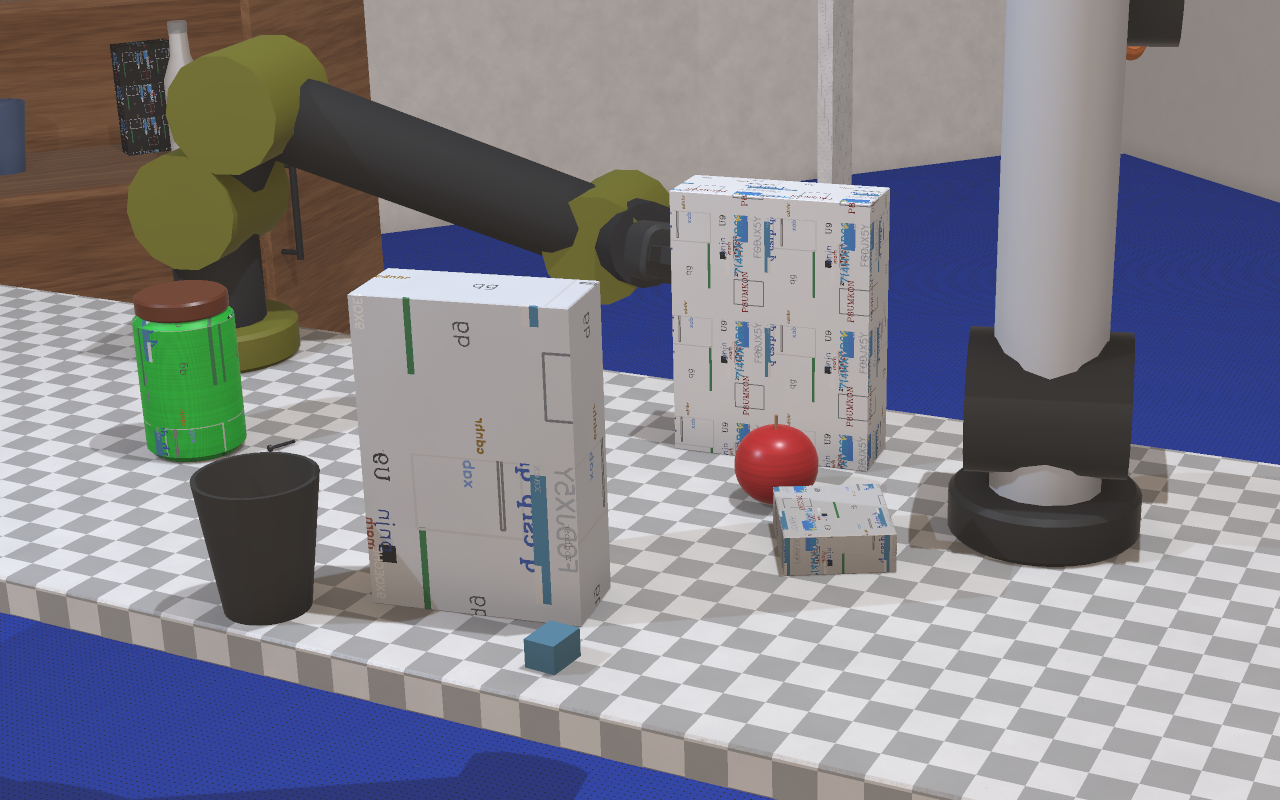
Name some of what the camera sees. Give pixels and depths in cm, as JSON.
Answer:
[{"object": "cup", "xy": [260, 533], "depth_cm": 122.6}]

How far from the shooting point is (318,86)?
1707mm

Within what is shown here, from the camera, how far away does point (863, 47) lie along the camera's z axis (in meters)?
5.420

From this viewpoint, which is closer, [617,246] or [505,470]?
[505,470]

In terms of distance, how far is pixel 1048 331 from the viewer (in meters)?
1.279

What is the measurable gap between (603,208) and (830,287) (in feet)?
1.279

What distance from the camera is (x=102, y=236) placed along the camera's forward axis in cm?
333.4

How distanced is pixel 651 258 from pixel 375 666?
589 mm

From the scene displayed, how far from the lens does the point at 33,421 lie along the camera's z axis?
164.0 centimetres

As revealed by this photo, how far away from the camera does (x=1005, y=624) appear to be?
48.42 inches

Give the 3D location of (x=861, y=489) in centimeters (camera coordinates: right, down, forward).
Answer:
(15.9, 6.4, 137.2)

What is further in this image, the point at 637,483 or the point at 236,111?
the point at 236,111

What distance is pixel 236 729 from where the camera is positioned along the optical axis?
258.1 centimetres

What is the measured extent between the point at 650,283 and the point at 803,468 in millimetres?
441

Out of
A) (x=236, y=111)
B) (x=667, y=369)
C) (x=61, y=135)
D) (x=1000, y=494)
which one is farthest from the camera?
(x=667, y=369)

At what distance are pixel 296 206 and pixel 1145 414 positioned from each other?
1.685 m

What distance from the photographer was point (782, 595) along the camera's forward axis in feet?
4.196

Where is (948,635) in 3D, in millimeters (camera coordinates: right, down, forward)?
(196, 150, 1218)
